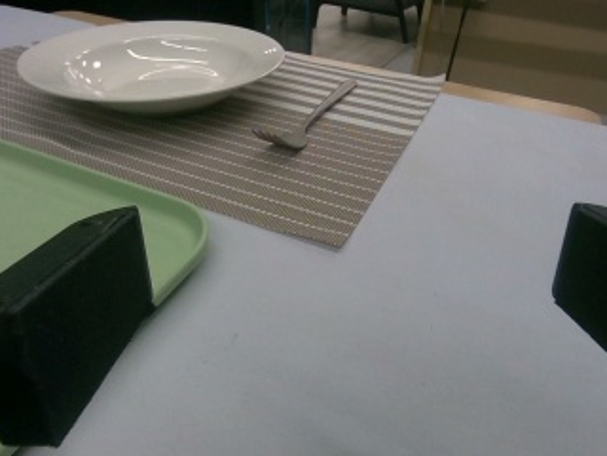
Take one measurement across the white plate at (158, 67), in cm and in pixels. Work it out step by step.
True size ≈ 19.4 cm
Opposite edges: (18, 67), (275, 67)
Size in pixels = 275 − 18 = 257 px
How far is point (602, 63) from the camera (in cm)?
127.8
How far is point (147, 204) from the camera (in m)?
0.232
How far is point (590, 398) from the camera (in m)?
0.159
